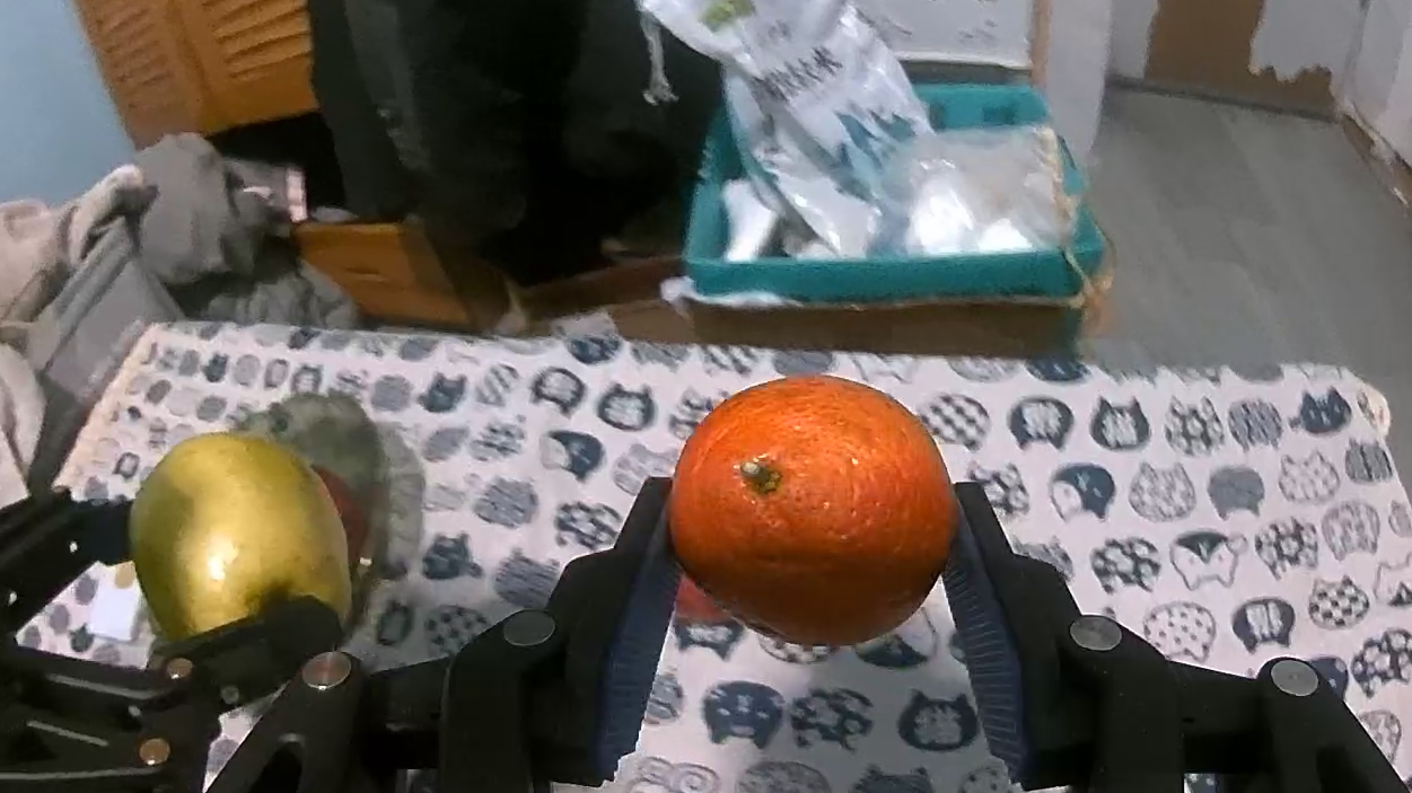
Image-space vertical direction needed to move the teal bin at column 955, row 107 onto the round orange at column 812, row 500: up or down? Down.
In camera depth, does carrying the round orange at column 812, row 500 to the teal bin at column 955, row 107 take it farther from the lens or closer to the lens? Farther.
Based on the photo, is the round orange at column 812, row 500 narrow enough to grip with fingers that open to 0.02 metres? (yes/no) No.
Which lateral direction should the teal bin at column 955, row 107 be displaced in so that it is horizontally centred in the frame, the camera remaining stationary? Left.
